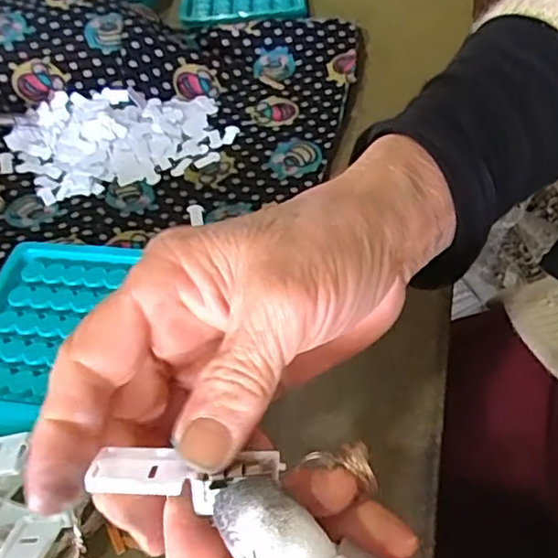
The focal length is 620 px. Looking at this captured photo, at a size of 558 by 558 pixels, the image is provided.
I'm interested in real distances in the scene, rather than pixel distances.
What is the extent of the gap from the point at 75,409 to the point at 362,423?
0.149 metres

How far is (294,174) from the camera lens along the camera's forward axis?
1.299 feet

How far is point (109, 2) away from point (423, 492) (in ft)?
1.314

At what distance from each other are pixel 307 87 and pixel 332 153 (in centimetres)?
7.2

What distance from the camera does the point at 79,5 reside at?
47.2 centimetres

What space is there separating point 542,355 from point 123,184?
0.913 feet

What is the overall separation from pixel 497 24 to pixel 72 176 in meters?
0.269

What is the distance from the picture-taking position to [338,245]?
0.195 meters

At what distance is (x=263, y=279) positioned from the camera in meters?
0.186

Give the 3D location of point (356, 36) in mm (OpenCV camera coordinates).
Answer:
(61, -174, 471)

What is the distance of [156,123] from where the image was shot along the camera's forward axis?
17.45 inches

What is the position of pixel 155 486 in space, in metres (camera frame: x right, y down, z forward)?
(-0.035, 0.062, 0.180)

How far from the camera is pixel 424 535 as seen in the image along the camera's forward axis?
9.82 inches

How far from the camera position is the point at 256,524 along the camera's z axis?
0.550 feet

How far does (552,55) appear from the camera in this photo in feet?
0.915

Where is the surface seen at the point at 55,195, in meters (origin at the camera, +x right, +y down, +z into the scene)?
(-0.136, -0.049, 0.416)

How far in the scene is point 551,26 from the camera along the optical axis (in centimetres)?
28.5
